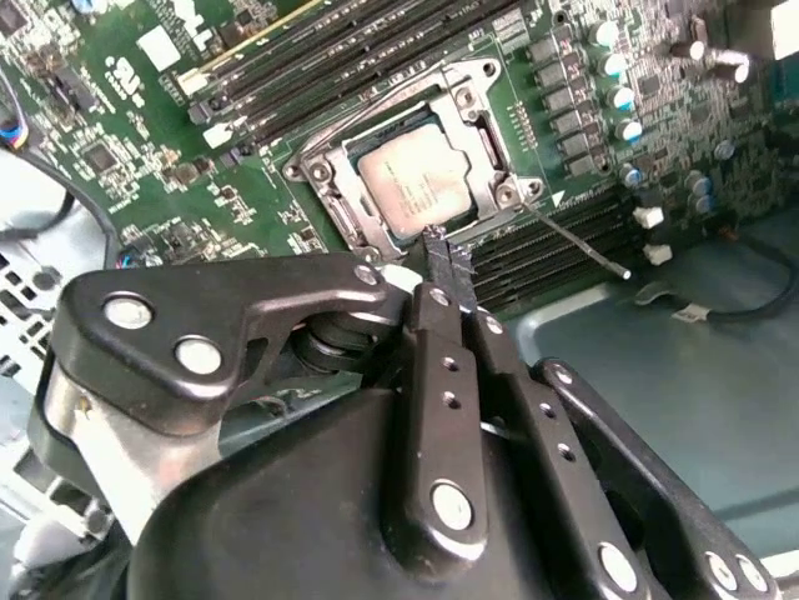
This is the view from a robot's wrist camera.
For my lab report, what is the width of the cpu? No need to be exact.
0.04 m
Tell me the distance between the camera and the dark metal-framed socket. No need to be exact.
0.23 m
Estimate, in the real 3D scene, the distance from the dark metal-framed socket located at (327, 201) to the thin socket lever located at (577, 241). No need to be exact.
0.12 m
